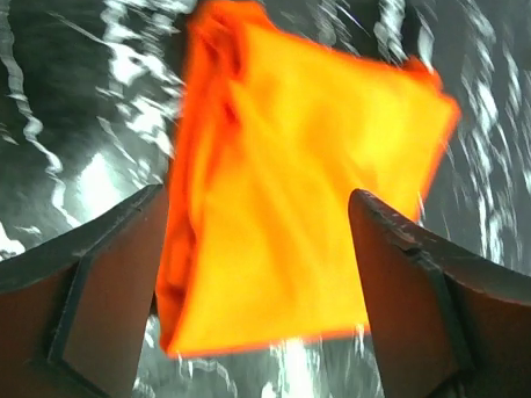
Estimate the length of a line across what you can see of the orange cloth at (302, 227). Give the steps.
True span ~ 18.9 cm
Edge pixels: (288, 337), (326, 48)
Span in pixels = sqrt((326 - 288)**2 + (337 - 48)**2) = 291 px
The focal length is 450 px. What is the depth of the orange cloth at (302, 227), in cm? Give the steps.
Depth = focal length * true span / span in pixels = 450 * 18.9 / 291 = 29.2 cm
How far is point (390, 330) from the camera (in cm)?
10.5
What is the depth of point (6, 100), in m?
0.229
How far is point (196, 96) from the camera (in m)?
0.272
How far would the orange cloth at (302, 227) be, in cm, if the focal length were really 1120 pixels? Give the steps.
Depth = focal length * true span / span in pixels = 1120 * 18.9 / 291 = 72.7 cm
